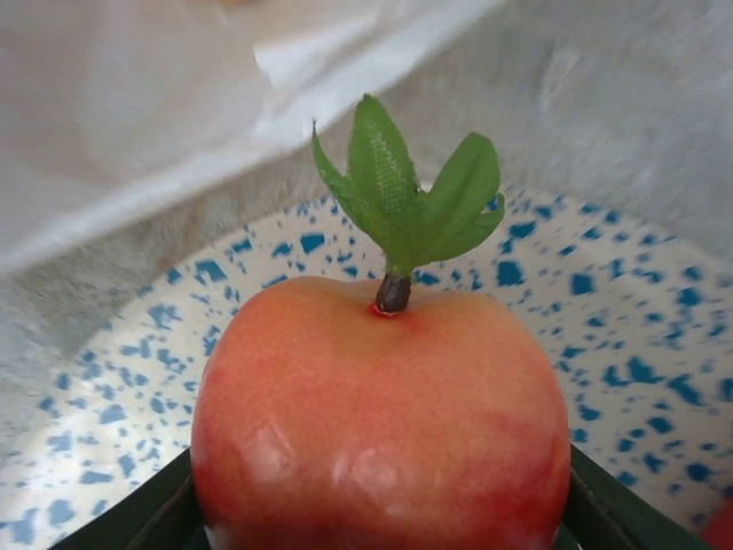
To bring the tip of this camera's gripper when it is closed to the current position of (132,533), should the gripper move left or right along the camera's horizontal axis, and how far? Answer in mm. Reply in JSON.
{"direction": "left", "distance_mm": 31}

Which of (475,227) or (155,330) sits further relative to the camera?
(155,330)

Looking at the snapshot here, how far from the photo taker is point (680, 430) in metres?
0.118

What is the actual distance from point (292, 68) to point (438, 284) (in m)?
0.080

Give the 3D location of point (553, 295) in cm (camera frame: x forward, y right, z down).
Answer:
(12.2, 5.0, 0.5)

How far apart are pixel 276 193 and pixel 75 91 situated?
0.240 ft

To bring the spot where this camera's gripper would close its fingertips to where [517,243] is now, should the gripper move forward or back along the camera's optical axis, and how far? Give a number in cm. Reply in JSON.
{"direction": "forward", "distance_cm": 2.6}

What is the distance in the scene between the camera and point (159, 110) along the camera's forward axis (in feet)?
0.452

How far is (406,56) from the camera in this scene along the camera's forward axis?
0.136 meters

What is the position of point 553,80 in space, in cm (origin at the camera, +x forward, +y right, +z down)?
(13.4, 5.5, -5.9)

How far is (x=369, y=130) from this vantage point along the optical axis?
0.068 metres

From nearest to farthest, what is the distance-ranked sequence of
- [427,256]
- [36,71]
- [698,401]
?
[427,256], [698,401], [36,71]

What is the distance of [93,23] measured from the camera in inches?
5.57

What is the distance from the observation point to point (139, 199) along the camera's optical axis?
13.5 centimetres

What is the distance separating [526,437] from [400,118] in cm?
10.2

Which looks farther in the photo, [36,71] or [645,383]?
[36,71]

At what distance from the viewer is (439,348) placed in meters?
0.068

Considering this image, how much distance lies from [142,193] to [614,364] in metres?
0.145

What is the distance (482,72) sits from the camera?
13.5 cm

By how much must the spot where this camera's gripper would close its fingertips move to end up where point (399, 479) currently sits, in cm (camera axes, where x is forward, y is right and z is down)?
(-3.9, 0.1, -0.9)

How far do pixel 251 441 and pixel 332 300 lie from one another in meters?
0.027

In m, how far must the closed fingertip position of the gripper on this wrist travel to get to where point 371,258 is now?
0.049

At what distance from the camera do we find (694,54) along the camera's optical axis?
133 millimetres

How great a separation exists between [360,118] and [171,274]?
0.253 feet

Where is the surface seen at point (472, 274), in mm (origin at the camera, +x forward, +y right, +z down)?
(123, 28, 0)

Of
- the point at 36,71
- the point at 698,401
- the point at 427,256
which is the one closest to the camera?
the point at 427,256
